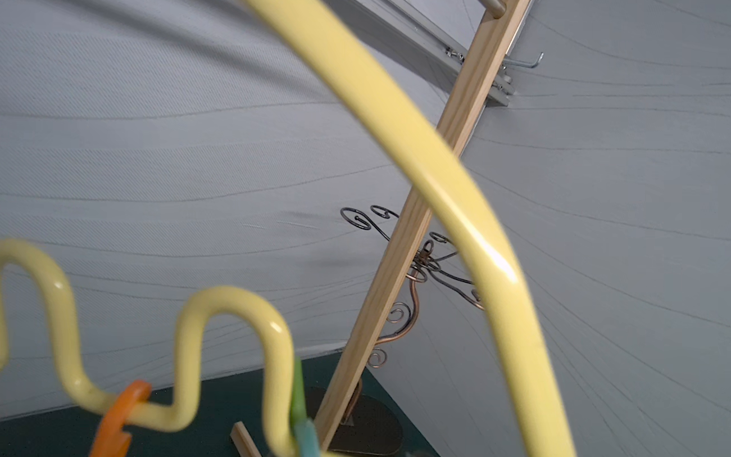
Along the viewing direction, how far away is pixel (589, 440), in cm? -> 54.3 cm
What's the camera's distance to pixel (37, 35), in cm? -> 31.8 cm
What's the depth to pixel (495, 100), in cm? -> 67.8 cm
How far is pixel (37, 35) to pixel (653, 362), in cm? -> 75.5 cm
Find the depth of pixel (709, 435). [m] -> 0.462 m
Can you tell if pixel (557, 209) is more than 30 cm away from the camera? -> Yes
